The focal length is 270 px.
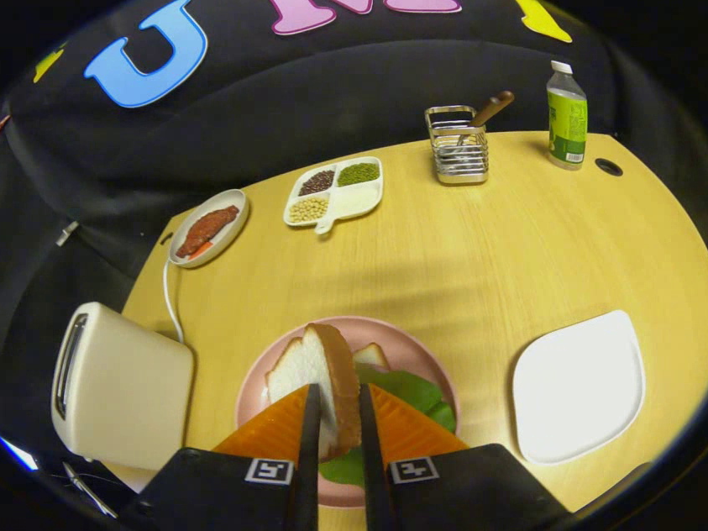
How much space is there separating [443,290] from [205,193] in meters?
0.682

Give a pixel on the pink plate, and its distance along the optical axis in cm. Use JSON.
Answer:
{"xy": [418, 352], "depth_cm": 21.4}

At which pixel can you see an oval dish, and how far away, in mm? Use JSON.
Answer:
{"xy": [210, 228], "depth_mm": 496}

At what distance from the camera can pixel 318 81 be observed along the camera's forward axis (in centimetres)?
42.0

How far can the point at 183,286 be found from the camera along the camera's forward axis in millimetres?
439

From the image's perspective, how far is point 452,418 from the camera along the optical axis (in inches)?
6.67

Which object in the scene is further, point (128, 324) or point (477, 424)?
point (128, 324)

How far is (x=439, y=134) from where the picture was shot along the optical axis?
1.013ft

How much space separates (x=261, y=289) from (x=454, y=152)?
341 mm

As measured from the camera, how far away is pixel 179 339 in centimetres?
33.6

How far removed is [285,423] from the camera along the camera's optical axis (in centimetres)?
9.5

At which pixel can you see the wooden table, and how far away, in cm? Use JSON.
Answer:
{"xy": [511, 244], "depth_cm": 27.4}

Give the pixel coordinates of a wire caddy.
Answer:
[458, 147]

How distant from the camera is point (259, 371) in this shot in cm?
23.9

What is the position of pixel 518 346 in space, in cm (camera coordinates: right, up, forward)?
(14.6, -7.9, 20.2)

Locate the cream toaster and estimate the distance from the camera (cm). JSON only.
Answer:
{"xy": [124, 384], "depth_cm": 18.0}

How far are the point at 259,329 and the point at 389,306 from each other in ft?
0.524

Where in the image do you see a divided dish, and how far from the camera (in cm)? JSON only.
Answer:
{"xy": [335, 191], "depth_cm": 42.9}

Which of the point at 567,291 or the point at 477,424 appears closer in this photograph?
the point at 477,424

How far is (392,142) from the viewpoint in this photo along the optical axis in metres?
0.541

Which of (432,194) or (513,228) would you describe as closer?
(513,228)

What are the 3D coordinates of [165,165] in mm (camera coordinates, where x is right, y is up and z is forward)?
(-489, 312, 558)

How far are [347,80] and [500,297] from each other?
1.654ft
